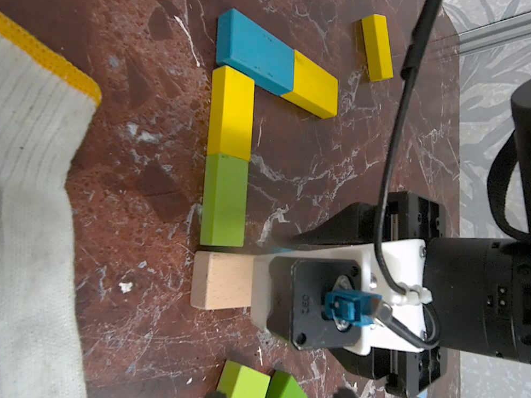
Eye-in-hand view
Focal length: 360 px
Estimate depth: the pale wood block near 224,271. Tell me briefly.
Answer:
Depth: 0.203 meters.
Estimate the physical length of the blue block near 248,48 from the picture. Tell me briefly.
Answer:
It's about 0.062 meters long.
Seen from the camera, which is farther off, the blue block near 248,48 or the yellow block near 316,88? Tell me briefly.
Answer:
Probably the yellow block.
